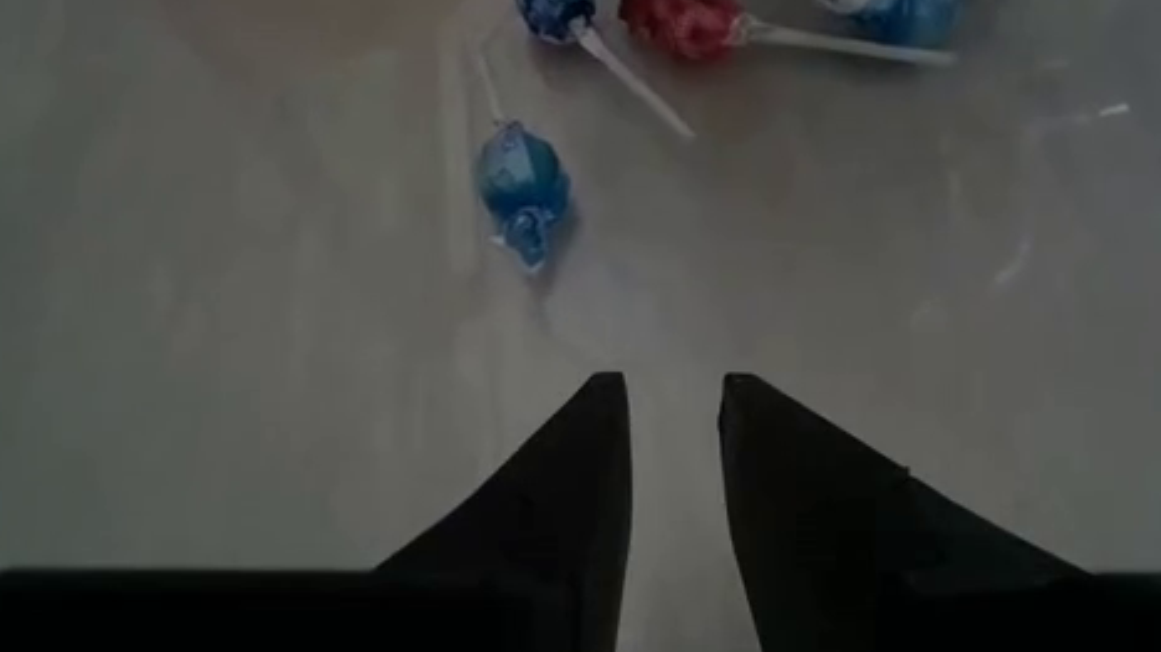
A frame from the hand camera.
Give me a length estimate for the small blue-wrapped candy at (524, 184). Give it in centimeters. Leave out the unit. 3.1
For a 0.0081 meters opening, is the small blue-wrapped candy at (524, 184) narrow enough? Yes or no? no
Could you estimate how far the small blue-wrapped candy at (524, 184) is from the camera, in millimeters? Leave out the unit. 175
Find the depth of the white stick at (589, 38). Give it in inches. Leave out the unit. 8.1
